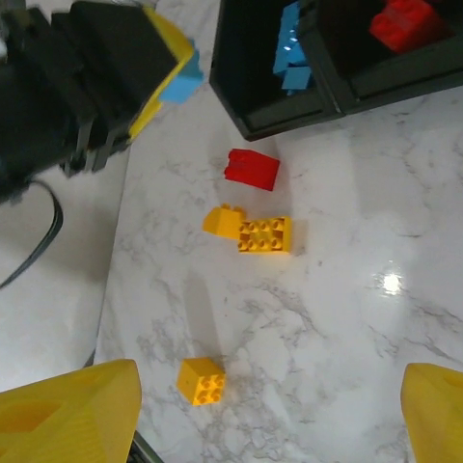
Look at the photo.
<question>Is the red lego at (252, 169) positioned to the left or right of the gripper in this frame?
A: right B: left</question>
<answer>B</answer>
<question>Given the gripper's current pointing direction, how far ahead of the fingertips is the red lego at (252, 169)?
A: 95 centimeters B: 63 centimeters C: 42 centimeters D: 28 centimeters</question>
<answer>D</answer>
